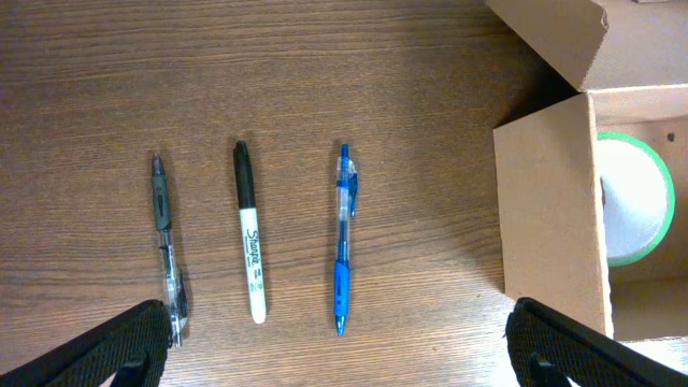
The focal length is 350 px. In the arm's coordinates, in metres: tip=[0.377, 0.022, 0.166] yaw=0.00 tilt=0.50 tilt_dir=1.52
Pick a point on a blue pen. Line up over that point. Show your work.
Blue pen: at (347, 176)
Where the gripper would land: (337, 247)
Offset right in the picture ≈ 0.007 m
Offset up in the picture ≈ 0.054 m
Picture right, in the arm's axes = (cos(yaw), sin(yaw)) = (cos(0.00), sin(0.00)) = (1.000, 0.000)
Picture up, in the arm's axes = (-sin(yaw), cos(yaw)) = (0.000, 1.000)
Move = offset right × picture right + offset up × picture up = 0.007 × (1.000, 0.000) + 0.054 × (0.000, 1.000) = (0.007, 0.054) m
New position = tip + move = (0.377, 0.022) + (0.007, 0.054) = (0.384, 0.076) m
Length of the move = √(0.007² + 0.054²) = 0.054 m
Lined up before the move (within 0.02 m)? 0.054 ≥ 0.02, so no
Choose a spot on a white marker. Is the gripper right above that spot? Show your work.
White marker: at (242, 161)
Where the gripper would land: (337, 247)
Offset right in the picture ≈ -0.071 m
Offset up in the picture ≈ 0.064 m
Picture right, in the arm's axes = (cos(yaw), sin(yaw)) = (cos(0.00), sin(0.00)) = (1.000, 0.000)
Picture up, in the arm's axes = (-sin(yaw), cos(yaw)) = (0.000, 1.000)
Move = offset right × picture right + offset up × picture up = -0.071 × (1.000, 0.000) + 0.064 × (0.000, 1.000) = (-0.071, 0.064) m
New position = tip + move = (0.377, 0.022) + (-0.071, 0.064) = (0.306, 0.086) m
Length of the move = √((-0.071)² + 0.064²) = 0.096 m
Lined up (within 0.02 m)? 0.096 ≥ 0.02, so no
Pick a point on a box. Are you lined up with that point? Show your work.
Box: at (613, 42)
Where the gripper would land: (337, 247)
Offset right in the picture ≈ 0.143 m
Offset up in the picture ≈ 0.118 m
Picture right, in the arm's axes = (cos(yaw), sin(yaw)) = (cos(0.00), sin(0.00)) = (1.000, 0.000)
Picture up, in the arm's axes = (-sin(yaw), cos(yaw)) = (0.000, 1.000)
Move = offset right × picture right + offset up × picture up = 0.143 × (1.000, 0.000) + 0.118 × (0.000, 1.000) = (0.143, 0.118) m
New position = tip + move = (0.377, 0.022) + (0.143, 0.118) = (0.520, 0.140) m
Length of the move = √(0.143² + 0.118²) = 0.185 m
Lined up (within 0.02 m)? 0.185 ≥ 0.02, so no
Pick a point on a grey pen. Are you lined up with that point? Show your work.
Grey pen: at (177, 305)
Where the gripper would land: (337, 247)
Offset right in the picture ≈ -0.119 m
Offset up in the picture ≈ -0.044 m
Picture right, in the arm's axes = (cos(yaw), sin(yaw)) = (cos(0.00), sin(0.00)) = (1.000, 0.000)
Picture up, in the arm's axes = (-sin(yaw), cos(yaw)) = (0.000, 1.000)
Move = offset right × picture right + offset up × picture up = -0.119 × (1.000, 0.000) + (-0.044) × (0.000, 1.000) = (-0.119, -0.044) m
New position = tip + move = (0.377, 0.022) + (-0.119, -0.044) = (0.258, -0.022) m
Length of the move = √((-0.119)² + (-0.044)²) = 0.127 m
Lined up (within 0.02 m)? 0.127 ≥ 0.02, so no
